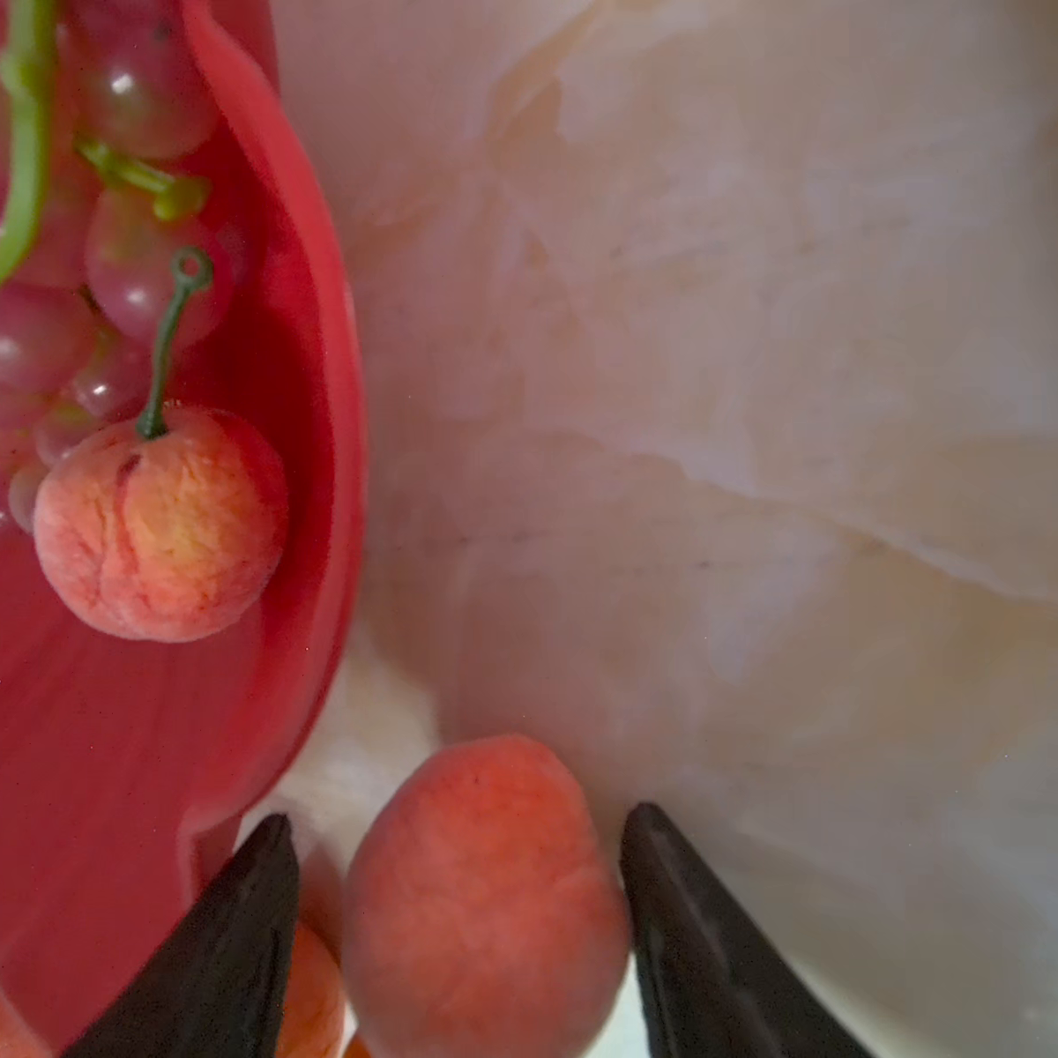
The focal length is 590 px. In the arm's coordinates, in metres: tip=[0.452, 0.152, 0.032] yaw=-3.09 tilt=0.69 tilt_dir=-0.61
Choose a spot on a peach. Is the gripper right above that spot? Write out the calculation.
Peach: pixel (485, 916)
Where the gripper would land: (453, 841)
Error right in the image: about 0.012 m
Error up in the image: about 0.000 m
Image right, in the arm's axes = (cos(yaw), sin(yaw)) = (cos(-3.09), sin(-3.09)) = (-0.999, -0.052)
Image up, in the arm's axes = (-sin(yaw), cos(yaw)) = (0.052, -0.999)
Move = error right * image right + error up * image up = 0.012 * (-0.999, -0.052) + 0.000 * (0.052, -0.999) = (-0.012, -0.001) m
Target = tip + move = (0.452, 0.152) + (-0.012, -0.001) = (0.440, 0.151) m
Distance to move = sqrt((-0.012)^2 + (-0.001)^2) = 0.012 m
Lined up (within 0.02 m)? 0.012 < 0.02, so yes
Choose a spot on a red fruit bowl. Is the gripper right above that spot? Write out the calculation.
Red fruit bowl: pixel (50, 762)
Where the gripper would land: (453, 841)
Error right in the image: about -0.127 m
Error up in the image: about -0.019 m, ignoring height (the point only appears above the landing spot because of the viewpoint)
Image right, in the arm's axes = (cos(yaw), sin(yaw)) = (cos(-3.09), sin(-3.09)) = (-0.999, -0.052)
Image up, in the arm's axes = (-sin(yaw), cos(yaw)) = (0.052, -0.999)
Move = error right * image right + error up * image up = -0.127 * (-0.999, -0.052) + (-0.019) * (0.052, -0.999) = (0.126, 0.026) m
Target = tip + move = (0.452, 0.152) + (0.126, 0.026) = (0.578, 0.178) m
Distance to move = sqrt(0.126^2 + 0.026^2) = 0.129 m
Lined up (within 0.02 m)? 0.129 >= 0.02, so no
